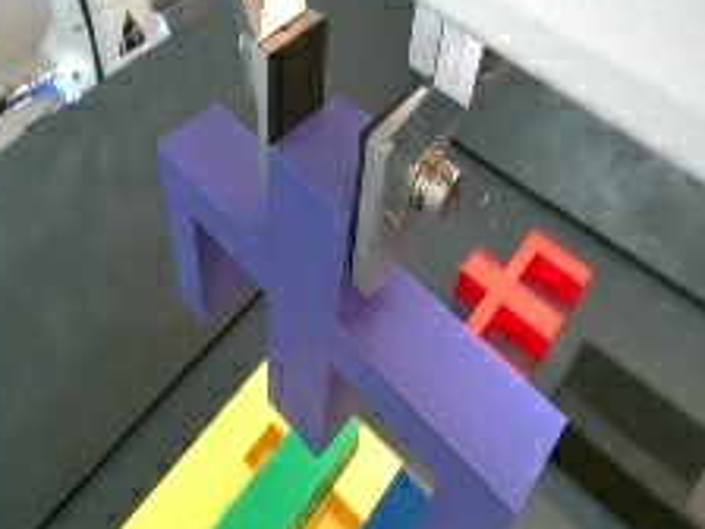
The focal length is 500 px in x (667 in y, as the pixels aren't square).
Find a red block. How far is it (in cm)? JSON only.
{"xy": [501, 300], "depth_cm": 48.5}
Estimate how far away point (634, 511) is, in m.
0.39
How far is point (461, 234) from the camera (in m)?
0.57
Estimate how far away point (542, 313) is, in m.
0.48
